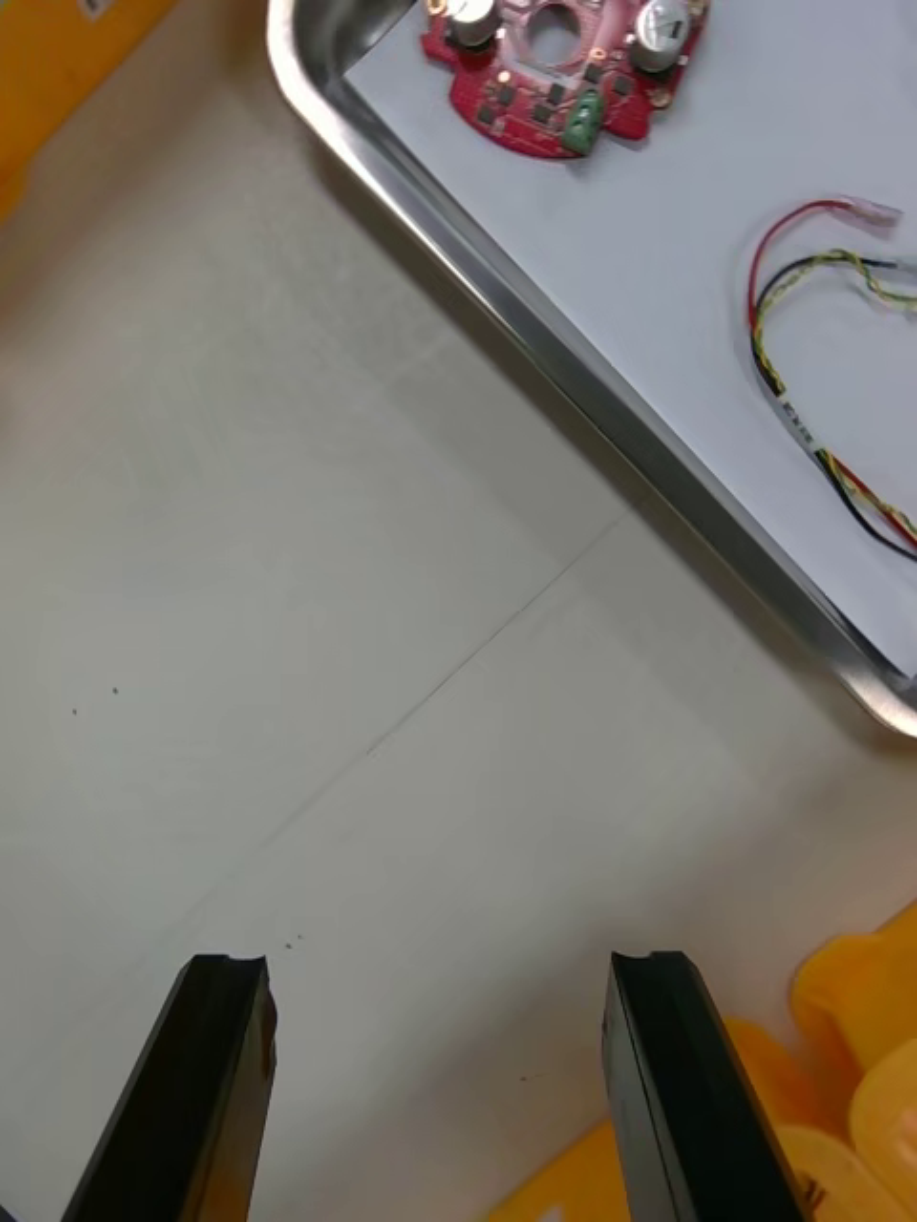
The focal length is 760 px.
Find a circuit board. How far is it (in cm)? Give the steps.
Position in the image: (621, 65)
Edge pixels: (453, 79), (681, 79)
Apparent size = 681 - 453 = 228 px
True size ≈ 7.7 cm
Distance from the camera = focal length * true size / apparent size = 760 * 7.7 / 228 = 25.7 cm
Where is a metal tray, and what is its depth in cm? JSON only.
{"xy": [310, 52], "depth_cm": 26.1}
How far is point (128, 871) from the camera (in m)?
0.303
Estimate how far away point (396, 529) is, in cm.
28.3
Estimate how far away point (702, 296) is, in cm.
26.8
